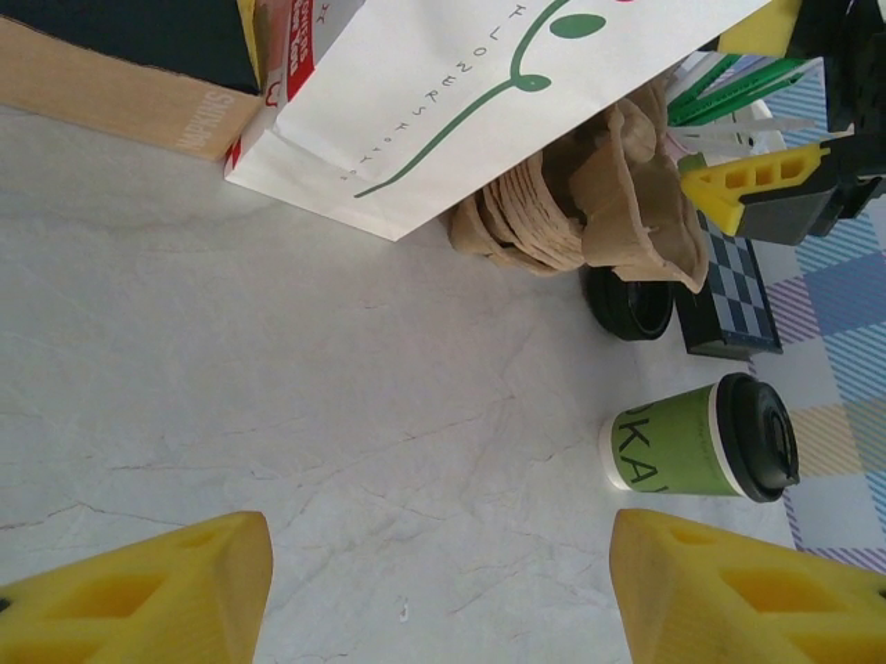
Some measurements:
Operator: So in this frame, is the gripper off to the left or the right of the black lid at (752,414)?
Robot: left
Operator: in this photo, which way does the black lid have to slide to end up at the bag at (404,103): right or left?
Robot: left
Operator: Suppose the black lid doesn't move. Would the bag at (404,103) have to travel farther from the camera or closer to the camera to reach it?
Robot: farther
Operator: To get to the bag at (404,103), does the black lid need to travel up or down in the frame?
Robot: up
